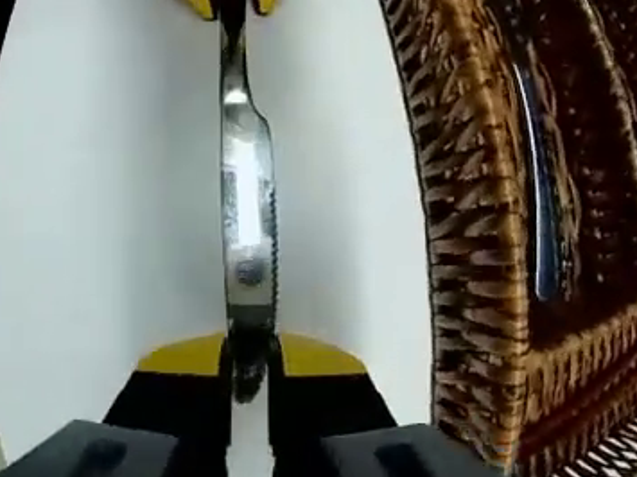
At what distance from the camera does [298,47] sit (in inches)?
5.68

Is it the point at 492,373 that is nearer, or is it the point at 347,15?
the point at 492,373

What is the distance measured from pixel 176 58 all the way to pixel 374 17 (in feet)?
0.30

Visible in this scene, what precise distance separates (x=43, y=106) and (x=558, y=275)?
24.4 cm

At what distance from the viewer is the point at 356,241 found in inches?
5.61

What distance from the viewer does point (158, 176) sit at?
0.13 metres

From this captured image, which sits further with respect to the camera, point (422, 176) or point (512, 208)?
point (422, 176)

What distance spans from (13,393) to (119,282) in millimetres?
81

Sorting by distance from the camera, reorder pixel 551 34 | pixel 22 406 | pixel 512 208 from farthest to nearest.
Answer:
1. pixel 551 34
2. pixel 22 406
3. pixel 512 208

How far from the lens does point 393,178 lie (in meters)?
0.15

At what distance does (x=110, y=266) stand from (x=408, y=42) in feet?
0.49

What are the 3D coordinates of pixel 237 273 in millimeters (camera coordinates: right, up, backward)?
(-28, -13, -130)

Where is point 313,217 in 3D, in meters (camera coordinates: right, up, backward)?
(-0.002, 0.008, -0.141)

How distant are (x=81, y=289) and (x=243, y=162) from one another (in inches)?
3.22

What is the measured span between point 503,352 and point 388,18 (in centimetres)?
14.1

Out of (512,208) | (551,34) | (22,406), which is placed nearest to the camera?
(512,208)

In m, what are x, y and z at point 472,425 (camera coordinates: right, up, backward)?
(0.055, -0.066, -0.112)

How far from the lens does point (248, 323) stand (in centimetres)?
12.9

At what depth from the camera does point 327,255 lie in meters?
0.14

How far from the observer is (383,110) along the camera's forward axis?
14.7 cm

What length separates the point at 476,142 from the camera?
105mm

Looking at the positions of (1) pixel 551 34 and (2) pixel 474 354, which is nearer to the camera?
(2) pixel 474 354

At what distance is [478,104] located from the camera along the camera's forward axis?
3.94 inches
